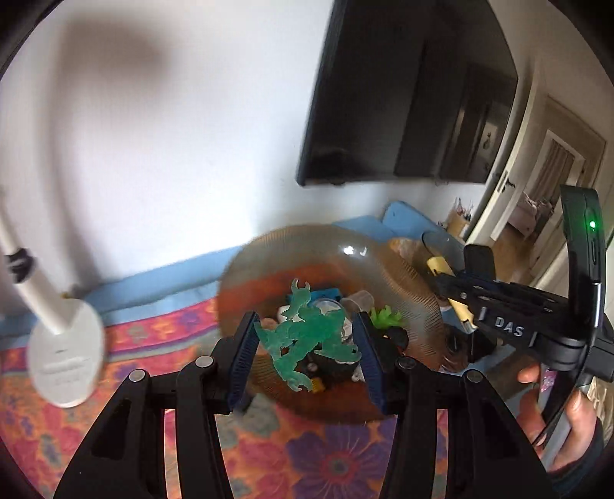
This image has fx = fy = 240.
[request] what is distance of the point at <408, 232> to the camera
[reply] 50.2 centimetres
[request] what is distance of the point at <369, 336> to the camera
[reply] 9.4 centimetres
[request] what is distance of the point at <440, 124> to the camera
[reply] 32.7 centimetres
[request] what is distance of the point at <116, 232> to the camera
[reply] 24.6 centimetres
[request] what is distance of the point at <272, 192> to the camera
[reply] 36.7 centimetres
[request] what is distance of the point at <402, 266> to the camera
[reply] 32.3 centimetres
